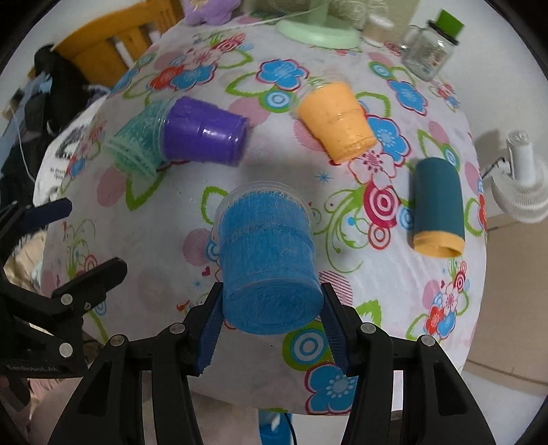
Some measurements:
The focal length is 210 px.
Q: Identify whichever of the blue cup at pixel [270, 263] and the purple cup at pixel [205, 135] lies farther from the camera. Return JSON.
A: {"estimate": "purple cup"}
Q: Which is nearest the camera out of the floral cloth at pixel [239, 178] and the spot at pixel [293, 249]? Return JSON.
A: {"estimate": "spot at pixel [293, 249]"}
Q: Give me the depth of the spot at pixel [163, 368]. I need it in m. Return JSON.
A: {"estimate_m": 0.05}
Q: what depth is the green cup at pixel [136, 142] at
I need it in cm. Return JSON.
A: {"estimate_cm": 15}
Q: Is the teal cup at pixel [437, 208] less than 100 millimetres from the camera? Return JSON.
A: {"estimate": false}
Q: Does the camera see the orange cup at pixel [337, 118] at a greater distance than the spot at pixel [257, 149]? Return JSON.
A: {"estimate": false}
